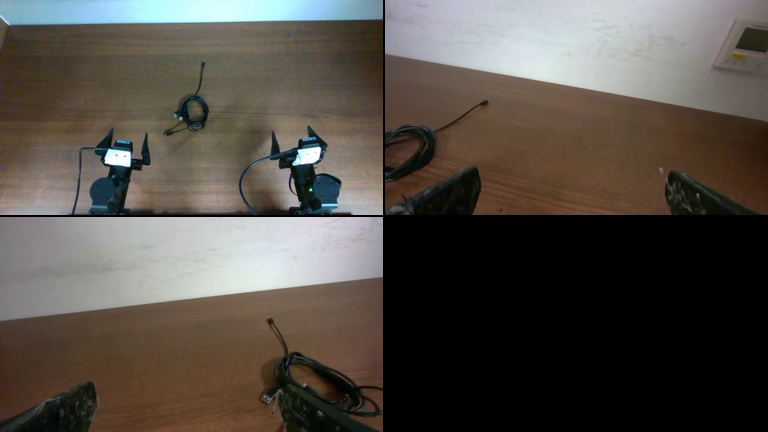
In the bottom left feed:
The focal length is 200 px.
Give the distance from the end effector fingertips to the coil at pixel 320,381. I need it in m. 0.297 m
